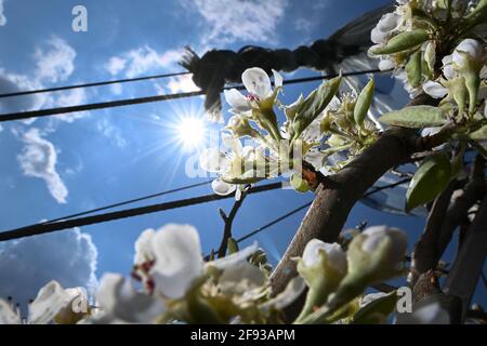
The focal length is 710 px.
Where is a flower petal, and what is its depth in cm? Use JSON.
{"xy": [175, 260], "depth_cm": 17.0}
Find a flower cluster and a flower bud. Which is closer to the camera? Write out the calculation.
Flower cluster: pixel (287, 136), depth ≈ 27.2 cm
Flower bud: pixel (370, 263), depth ≈ 17.6 cm
Depths: 17.6 < 27.2
Closer to the camera: flower bud
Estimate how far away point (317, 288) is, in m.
0.183
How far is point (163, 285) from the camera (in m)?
0.168
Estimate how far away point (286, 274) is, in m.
0.209
